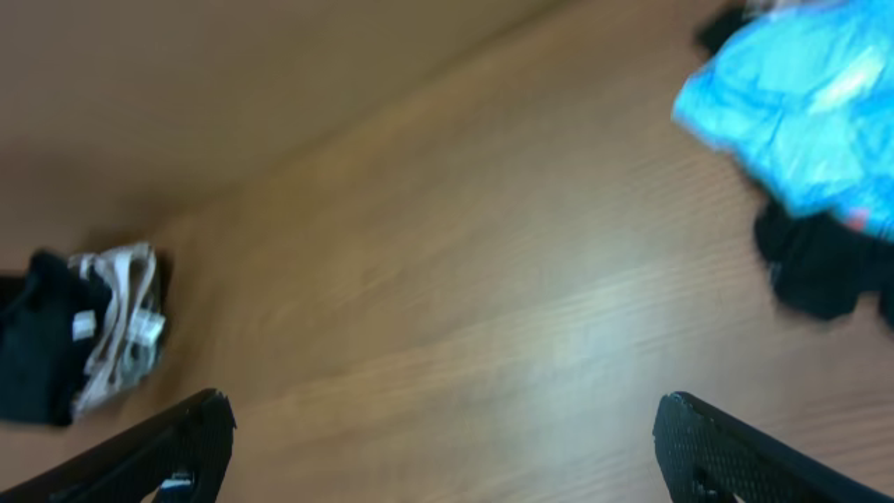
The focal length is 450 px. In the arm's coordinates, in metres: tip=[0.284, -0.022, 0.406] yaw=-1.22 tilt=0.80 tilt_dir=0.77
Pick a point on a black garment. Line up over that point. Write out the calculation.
Black garment: at (830, 263)
Where the gripper would land: (601, 391)
Offset right in the picture: about 0.201 m
Offset up in the picture: about 0.106 m
Picture right, in the arm's axes = (cos(yaw), sin(yaw)) = (cos(-1.22), sin(-1.22)) = (0.344, -0.939)
Picture up, in the arm's axes = (-sin(yaw), cos(yaw)) = (0.939, 0.344)
Move = offset right * picture right + offset up * picture up = 0.201 * (0.344, -0.939) + 0.106 * (0.939, 0.344) = (0.169, -0.152) m
Target = tip + move = (0.284, -0.022) + (0.169, -0.152) = (0.453, -0.174) m
Length of the move = sqrt(0.169^2 + (-0.152)^2) = 0.227 m
Lined up before moving (within 0.02 m)? 0.227 >= 0.02, so no
